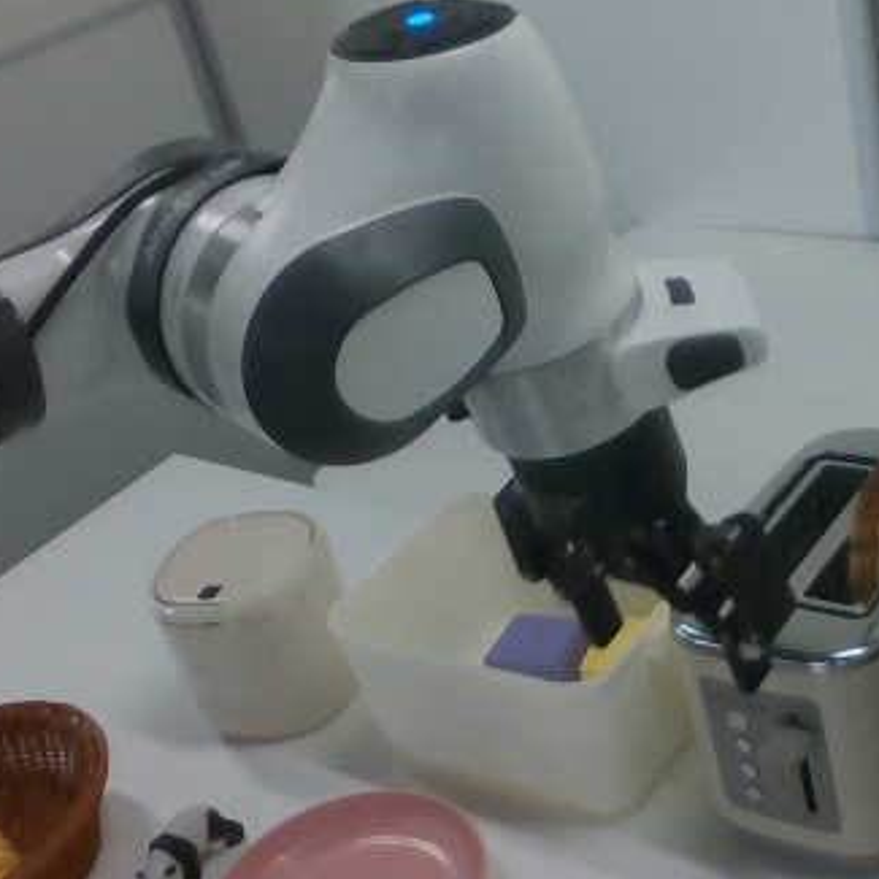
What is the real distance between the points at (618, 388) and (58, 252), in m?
0.225
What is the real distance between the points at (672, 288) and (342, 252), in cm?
16.7
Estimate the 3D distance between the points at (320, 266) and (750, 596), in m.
0.256
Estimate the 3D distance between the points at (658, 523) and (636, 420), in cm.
5.0
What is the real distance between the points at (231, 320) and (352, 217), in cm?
5.6
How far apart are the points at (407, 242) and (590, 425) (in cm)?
12.9
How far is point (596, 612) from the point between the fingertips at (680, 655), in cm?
4.8
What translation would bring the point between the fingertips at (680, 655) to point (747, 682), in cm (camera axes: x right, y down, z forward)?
3.0, 1.0, -3.9
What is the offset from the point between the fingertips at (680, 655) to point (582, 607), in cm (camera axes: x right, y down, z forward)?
-4.9, -2.4, 0.2
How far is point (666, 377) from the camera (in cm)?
67.2
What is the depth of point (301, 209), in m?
0.577
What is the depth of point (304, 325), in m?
0.565
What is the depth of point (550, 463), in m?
0.699
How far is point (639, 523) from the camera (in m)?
0.715
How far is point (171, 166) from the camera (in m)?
0.650
